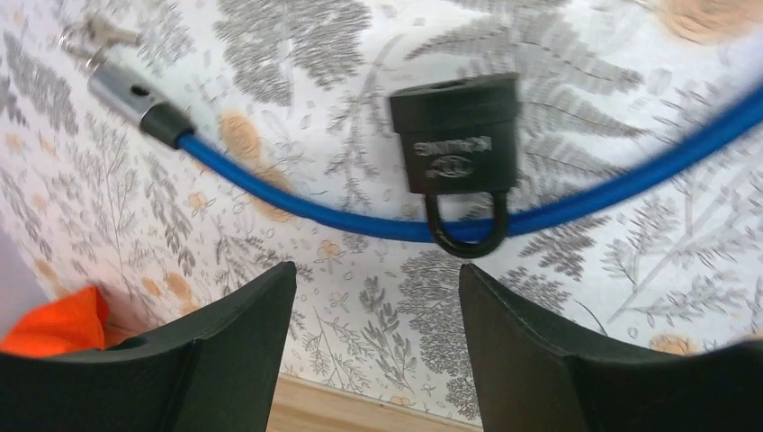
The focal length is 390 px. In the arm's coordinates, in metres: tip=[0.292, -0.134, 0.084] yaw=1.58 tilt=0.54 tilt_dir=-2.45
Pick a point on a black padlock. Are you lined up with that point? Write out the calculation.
Black padlock: pixel (453, 116)
Going straight down, the gripper lands at: (420, 208)
Gap right in the picture ≈ 0.016 m
Gap up in the picture ≈ 0.050 m
Picture right, in the arm's axes = (cos(yaw), sin(yaw)) = (cos(1.58), sin(1.58)) = (-0.009, 1.000)
Picture up, in the arm's axes = (-sin(yaw), cos(yaw)) = (-1.000, -0.009)
Move = gap right × picture right + gap up × picture up = 0.016 × (-0.009, 1.000) + 0.050 × (-1.000, -0.009) = (-0.050, 0.016) m
Target = tip + move = (0.292, -0.134) + (-0.050, 0.016) = (0.242, -0.118) m
Length of the move = √((-0.050)² + 0.016²) = 0.052 m
Lined up (within 0.02 m)? 0.052 ≥ 0.02, so no
